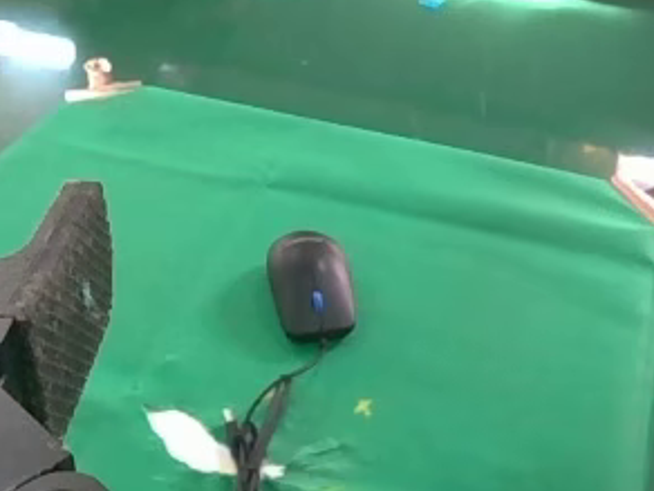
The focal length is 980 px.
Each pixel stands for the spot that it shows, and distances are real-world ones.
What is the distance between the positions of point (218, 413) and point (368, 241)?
0.221 meters

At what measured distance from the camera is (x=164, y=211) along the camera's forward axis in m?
0.862

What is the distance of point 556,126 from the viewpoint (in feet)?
8.949

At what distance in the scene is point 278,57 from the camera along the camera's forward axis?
3113 mm

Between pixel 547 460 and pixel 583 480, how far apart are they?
26 mm

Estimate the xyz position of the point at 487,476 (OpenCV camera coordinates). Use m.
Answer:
(0.105, 0.149, 0.646)

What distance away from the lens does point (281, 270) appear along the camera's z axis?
2.510ft

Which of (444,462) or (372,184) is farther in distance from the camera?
(372,184)

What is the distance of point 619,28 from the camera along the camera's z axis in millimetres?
3218

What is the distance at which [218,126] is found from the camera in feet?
3.200

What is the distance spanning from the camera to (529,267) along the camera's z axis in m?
0.813

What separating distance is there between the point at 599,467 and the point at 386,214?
0.303m

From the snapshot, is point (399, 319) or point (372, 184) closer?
point (399, 319)

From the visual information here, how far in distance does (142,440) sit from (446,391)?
0.697 feet

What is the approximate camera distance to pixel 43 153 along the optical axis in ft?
3.054

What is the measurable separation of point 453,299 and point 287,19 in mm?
2685

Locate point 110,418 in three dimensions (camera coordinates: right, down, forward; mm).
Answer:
(-145, 115, 677)

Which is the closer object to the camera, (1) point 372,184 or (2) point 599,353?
(2) point 599,353

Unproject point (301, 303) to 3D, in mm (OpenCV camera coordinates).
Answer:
(-18, 42, 741)

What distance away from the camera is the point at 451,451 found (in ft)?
2.176

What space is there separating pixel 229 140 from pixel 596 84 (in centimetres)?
220.7
